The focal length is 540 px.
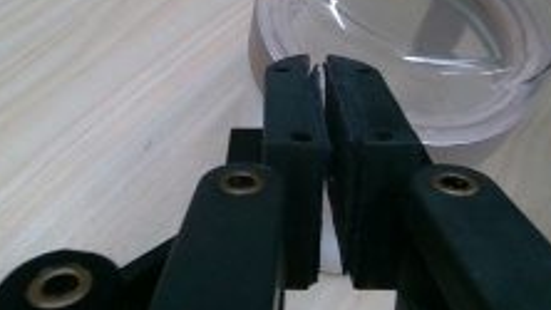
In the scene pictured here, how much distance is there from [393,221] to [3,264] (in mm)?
158

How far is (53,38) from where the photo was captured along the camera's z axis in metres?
0.242

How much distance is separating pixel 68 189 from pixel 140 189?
27 millimetres

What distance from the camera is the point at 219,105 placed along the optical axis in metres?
0.234

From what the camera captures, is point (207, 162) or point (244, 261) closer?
point (244, 261)

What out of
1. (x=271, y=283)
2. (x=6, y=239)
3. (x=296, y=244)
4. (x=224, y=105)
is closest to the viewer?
(x=271, y=283)

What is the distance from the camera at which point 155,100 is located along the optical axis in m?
0.232

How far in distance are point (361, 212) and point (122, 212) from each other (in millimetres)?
142

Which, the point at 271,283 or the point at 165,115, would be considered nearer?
the point at 271,283

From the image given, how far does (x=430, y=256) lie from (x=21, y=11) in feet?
0.796

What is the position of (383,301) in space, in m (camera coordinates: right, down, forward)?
(0.039, 0.052, 0.199)

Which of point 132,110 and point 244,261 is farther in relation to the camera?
point 132,110

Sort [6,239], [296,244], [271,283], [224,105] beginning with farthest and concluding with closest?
[224,105], [6,239], [296,244], [271,283]

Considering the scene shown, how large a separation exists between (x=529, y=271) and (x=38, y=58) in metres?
0.229

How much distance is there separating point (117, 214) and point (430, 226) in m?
0.158

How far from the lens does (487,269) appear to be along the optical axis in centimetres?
5.7

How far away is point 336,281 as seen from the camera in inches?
7.91

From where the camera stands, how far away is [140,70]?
239mm

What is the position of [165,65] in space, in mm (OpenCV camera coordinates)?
(-50, -41, 242)

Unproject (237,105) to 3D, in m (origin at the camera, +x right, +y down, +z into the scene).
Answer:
(-0.017, -0.022, 0.235)

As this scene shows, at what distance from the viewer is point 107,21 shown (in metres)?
0.252

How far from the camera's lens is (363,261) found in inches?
3.26

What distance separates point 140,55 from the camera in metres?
0.243
